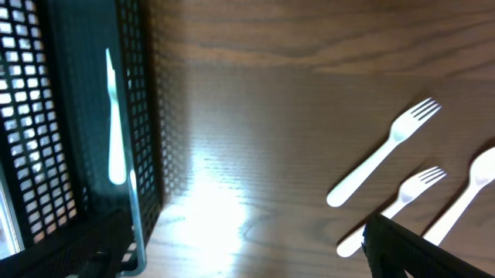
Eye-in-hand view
A card covers exactly one half of the image, right or left. Which half must it be if the part of the black basket at pixel [59, 33] is showing? Answer: Right.
Answer false or true: in the wrist camera view, the gripper is to the left of the spoon at pixel [482, 171]. Answer: True.
